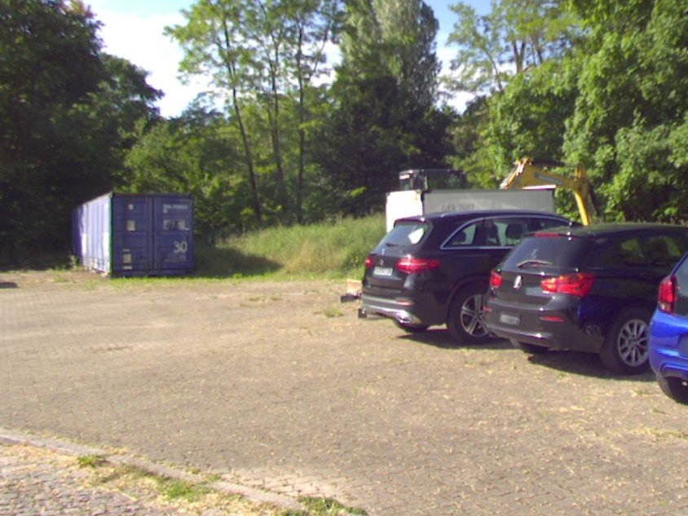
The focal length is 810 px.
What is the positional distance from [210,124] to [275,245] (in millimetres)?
12597

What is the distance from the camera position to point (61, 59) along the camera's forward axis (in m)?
39.0

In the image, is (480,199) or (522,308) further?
(480,199)

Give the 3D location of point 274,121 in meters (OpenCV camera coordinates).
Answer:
(-3.87, -7.56, 46.42)

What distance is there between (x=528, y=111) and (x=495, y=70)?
10943mm

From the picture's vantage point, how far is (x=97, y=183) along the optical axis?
40708 millimetres

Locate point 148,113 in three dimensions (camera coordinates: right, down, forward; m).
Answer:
(-15.83, -11.50, 67.70)

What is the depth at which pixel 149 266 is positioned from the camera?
25847mm

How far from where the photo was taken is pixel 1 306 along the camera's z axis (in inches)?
727

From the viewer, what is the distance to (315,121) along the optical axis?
3741 centimetres

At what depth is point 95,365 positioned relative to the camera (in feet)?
33.8

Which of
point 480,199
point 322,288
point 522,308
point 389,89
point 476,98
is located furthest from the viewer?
point 389,89

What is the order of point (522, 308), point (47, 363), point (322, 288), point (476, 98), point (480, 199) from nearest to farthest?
point (522, 308) < point (47, 363) < point (480, 199) < point (322, 288) < point (476, 98)

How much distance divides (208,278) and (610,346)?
65.5 ft

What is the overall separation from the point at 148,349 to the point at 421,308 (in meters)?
4.28

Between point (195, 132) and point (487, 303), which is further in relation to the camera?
point (195, 132)

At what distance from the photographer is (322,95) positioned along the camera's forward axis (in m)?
38.0

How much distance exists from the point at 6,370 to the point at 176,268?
16.4 metres

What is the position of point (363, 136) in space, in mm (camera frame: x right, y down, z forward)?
(1034, -6012, 41290)

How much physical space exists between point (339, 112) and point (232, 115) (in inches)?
269

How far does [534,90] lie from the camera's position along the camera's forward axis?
2861 centimetres

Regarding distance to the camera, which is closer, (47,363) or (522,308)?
(522,308)

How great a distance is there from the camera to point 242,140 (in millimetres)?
41607
